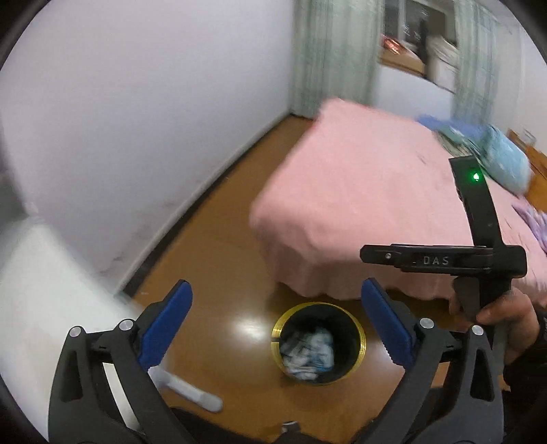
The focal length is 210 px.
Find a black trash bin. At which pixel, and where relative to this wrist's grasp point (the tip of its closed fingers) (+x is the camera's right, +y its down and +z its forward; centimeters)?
[345, 328], offset (22.0, 29.2, 42.6)

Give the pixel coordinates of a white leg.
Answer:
(191, 389)

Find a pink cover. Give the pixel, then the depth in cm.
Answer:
[359, 205], 60.1 cm

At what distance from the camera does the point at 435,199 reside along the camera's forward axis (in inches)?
26.54

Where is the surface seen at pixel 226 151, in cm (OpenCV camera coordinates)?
(-30.6, -45.4, 129.0)

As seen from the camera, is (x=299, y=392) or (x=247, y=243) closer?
(x=299, y=392)

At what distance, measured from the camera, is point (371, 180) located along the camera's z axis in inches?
28.28

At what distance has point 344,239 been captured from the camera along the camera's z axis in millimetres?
513

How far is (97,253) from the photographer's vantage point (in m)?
0.534

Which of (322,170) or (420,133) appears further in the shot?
(420,133)

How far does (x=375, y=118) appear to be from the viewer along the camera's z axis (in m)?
1.433

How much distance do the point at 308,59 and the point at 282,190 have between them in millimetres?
2181

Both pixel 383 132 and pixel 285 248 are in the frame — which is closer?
pixel 285 248

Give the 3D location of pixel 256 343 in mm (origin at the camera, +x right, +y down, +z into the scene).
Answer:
(-63, 438, 664)

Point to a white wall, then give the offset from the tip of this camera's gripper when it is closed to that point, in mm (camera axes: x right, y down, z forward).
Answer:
[137,120], offset (-484, -395, 436)

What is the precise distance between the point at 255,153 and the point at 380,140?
1.026m

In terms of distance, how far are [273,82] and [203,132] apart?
3.550 feet

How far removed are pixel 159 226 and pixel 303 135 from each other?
69.34 inches

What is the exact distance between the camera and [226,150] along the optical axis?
128.4cm

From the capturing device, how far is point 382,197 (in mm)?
642

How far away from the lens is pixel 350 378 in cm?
55.2
